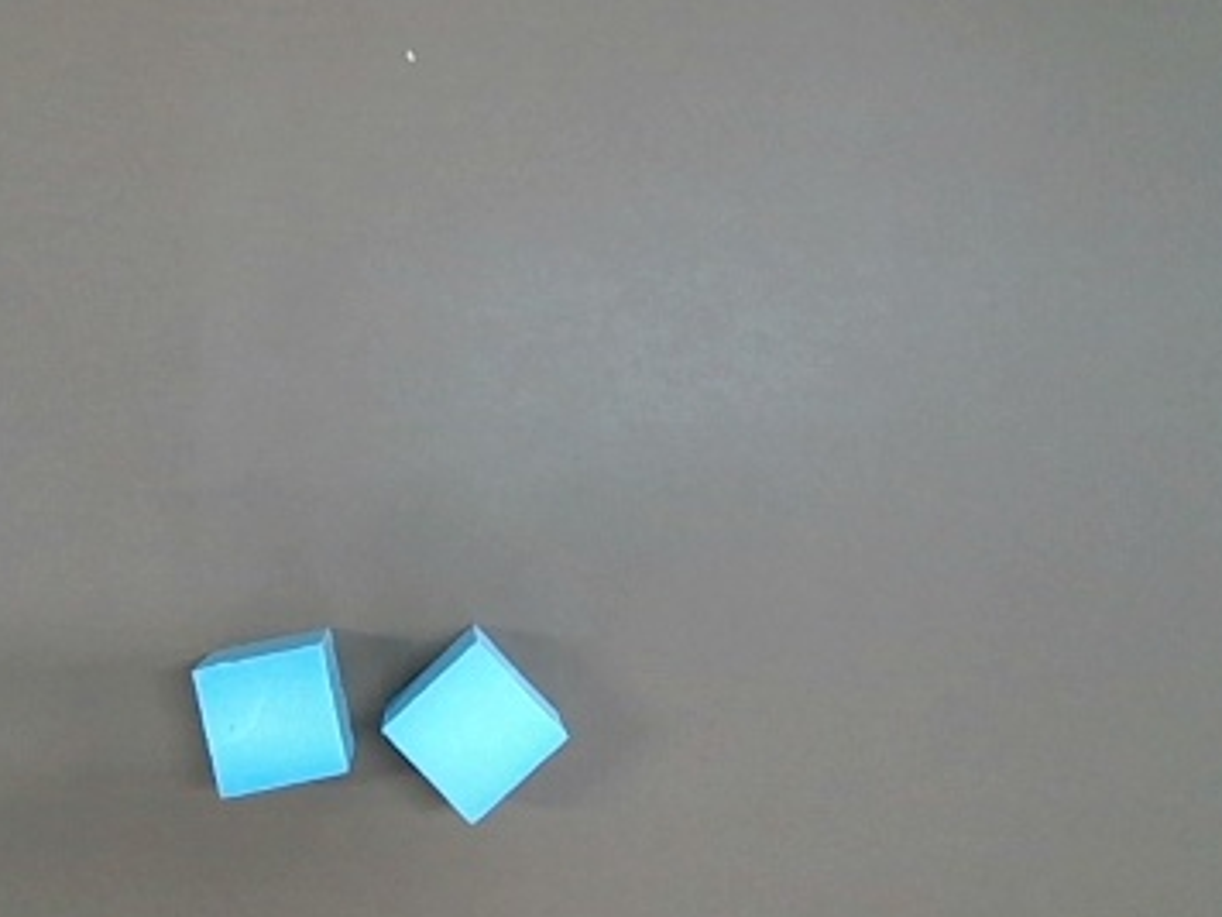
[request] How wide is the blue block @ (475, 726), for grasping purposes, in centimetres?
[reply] approx. 6.4 cm
